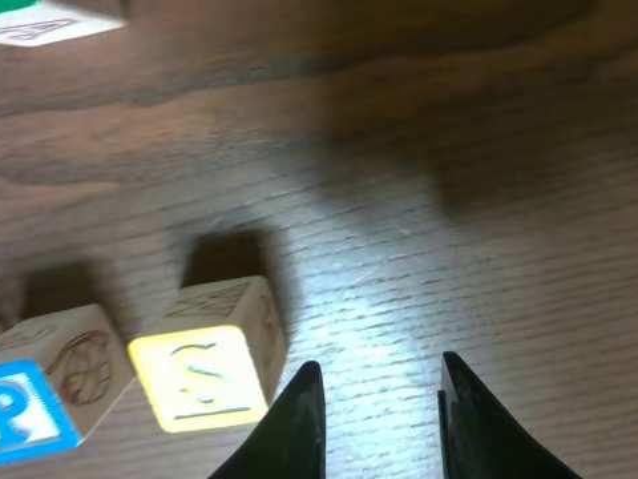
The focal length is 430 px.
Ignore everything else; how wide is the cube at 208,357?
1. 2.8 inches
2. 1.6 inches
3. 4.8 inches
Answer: 2. 1.6 inches
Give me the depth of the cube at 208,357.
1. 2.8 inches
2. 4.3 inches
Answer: 2. 4.3 inches
